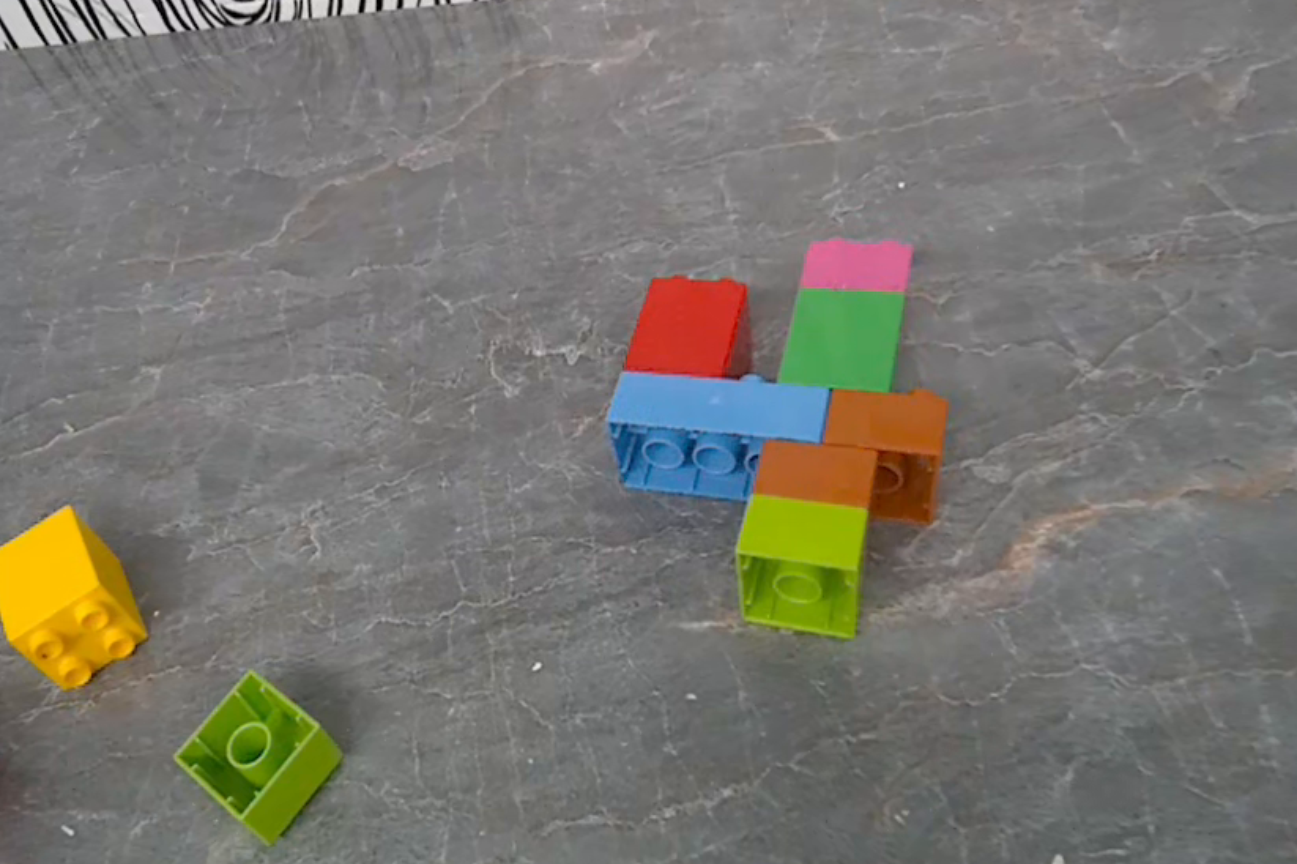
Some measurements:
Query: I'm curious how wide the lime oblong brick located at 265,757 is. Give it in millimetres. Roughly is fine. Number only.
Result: 38
